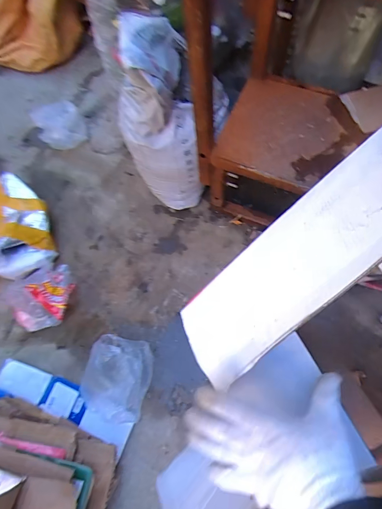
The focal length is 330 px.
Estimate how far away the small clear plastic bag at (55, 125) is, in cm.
132.1
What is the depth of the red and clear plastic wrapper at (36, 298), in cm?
104.2
